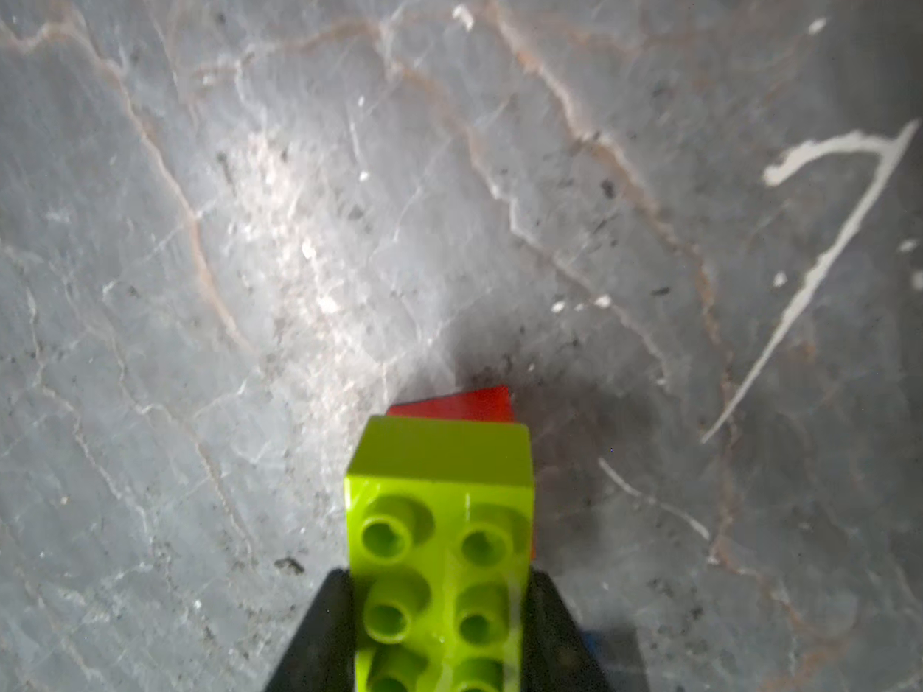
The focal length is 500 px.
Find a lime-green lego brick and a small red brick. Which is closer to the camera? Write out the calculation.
Lime-green lego brick: at (439, 556), depth ≈ 8.4 cm
Small red brick: at (471, 405), depth ≈ 11.5 cm
Comparison: 8.4 < 11.5
Closer to the camera: lime-green lego brick
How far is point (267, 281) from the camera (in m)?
0.121
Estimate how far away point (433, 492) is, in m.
0.081
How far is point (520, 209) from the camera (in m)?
0.105
